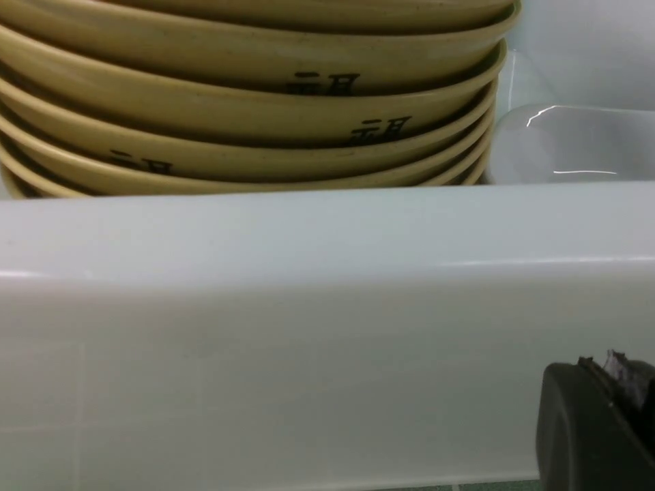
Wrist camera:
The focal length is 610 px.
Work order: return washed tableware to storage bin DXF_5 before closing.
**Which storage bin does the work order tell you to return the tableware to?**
DXF_5

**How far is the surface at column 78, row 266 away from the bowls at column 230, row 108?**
It comes to 6.9 centimetres.

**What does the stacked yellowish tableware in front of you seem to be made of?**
Glossy plastic, probably melamine

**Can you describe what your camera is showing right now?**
A stack of yellowish dishes with dark markings sits behind the glossy rim of a white container, with a shiny white object to the right and a dark gripper part at the lower right.

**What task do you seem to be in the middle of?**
I seem to be handling or sorting dishes in a white container, though one still photo doesn't make the exact task certain.

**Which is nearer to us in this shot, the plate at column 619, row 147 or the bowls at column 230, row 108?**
The bowls is nearer the lens.

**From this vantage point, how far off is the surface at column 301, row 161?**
18.2 centimetres from the camera.

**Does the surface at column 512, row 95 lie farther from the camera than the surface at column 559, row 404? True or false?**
True.

